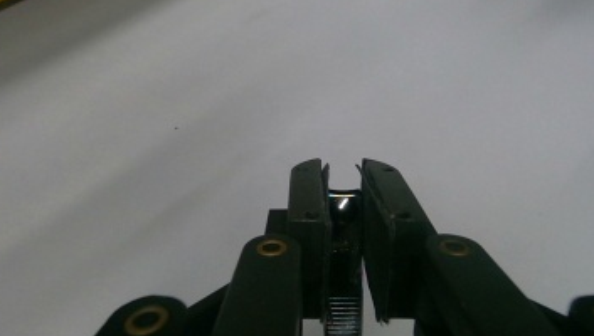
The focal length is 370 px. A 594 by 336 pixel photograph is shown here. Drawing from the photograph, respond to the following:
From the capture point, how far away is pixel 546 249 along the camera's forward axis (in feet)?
0.500

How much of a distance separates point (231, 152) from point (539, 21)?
196 millimetres

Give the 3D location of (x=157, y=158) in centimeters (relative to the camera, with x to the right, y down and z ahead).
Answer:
(-6.2, -0.4, 16.3)

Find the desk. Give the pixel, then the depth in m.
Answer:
(451,78), 0.191 m

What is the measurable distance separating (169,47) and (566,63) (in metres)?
0.216

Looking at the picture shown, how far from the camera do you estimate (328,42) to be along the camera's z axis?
0.647 ft

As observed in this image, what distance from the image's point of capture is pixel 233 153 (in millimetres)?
166

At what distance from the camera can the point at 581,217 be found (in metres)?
0.159

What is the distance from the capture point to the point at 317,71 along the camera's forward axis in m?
0.189

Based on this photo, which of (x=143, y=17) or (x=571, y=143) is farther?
(x=143, y=17)

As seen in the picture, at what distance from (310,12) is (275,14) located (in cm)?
2.0

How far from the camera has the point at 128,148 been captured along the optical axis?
16.5 cm

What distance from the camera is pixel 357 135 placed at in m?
0.173

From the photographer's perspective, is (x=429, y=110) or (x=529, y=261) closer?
(x=529, y=261)

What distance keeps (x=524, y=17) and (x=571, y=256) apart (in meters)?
0.142

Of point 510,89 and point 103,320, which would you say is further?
point 510,89

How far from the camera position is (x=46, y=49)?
18.7 centimetres

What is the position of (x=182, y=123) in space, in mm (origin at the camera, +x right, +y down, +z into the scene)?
(-53, -21, 172)
